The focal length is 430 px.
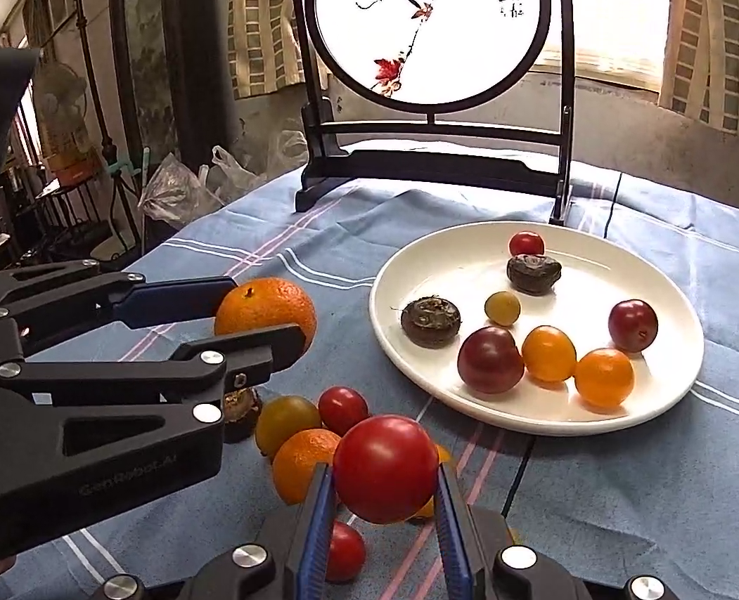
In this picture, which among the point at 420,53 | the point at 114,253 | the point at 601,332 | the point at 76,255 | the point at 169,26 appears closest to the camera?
the point at 601,332

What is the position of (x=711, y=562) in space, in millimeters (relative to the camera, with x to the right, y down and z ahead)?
(182, 130, 142)

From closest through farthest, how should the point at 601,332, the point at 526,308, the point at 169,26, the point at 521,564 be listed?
the point at 521,564
the point at 601,332
the point at 526,308
the point at 169,26

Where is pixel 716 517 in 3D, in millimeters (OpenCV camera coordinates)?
(198, 114, 163)

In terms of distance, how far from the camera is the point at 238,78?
3.785 feet

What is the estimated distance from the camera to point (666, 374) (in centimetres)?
24.3

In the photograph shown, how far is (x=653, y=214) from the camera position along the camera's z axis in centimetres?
49.2

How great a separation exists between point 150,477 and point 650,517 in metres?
0.23

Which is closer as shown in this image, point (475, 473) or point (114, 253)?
point (475, 473)

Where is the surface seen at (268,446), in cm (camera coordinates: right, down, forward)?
(-5.8, 8.2, 23.1)

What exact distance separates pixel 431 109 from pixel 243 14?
0.94m

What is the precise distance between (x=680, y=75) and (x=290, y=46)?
3.359ft

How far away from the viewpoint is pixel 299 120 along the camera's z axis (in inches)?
54.45

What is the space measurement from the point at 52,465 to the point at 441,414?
0.754ft

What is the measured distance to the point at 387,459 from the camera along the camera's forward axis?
103 mm

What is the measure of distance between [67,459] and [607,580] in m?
0.22

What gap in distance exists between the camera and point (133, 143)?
5.638 feet

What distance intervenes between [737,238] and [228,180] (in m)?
1.35

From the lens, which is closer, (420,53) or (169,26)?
(420,53)

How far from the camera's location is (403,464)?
103 millimetres

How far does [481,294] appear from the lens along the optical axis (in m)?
0.36

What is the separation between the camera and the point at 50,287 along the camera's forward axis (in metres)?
0.14
